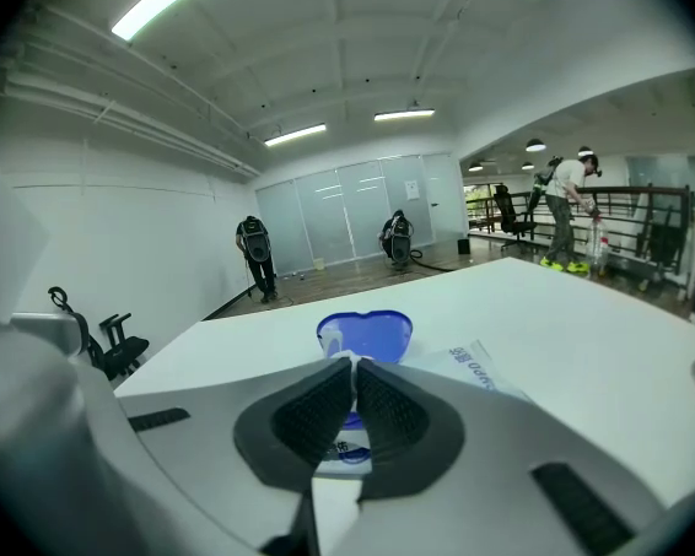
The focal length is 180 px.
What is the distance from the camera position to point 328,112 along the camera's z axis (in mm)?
3121

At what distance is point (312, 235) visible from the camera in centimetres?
433.1

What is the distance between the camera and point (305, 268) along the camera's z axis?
4.549m

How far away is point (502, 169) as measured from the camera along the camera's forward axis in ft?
12.921

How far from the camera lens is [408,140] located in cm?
357.9

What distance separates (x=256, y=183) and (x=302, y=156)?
4.362 ft

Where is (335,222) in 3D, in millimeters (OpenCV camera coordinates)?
(-279, -1297, 4236)

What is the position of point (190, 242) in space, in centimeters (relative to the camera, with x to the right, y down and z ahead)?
(-240.6, -52.4, 235.9)

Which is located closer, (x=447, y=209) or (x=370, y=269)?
(x=370, y=269)

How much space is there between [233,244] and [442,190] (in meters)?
4.815

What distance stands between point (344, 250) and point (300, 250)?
1084 mm

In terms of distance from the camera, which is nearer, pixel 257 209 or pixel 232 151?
pixel 232 151

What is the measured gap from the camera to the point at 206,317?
2.462 metres

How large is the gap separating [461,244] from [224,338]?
3.423 meters

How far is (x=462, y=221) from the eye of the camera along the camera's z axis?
13.297ft

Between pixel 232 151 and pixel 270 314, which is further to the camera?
pixel 232 151

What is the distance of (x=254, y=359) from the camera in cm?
25.5

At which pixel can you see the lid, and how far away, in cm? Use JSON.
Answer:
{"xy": [365, 332], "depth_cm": 21.0}
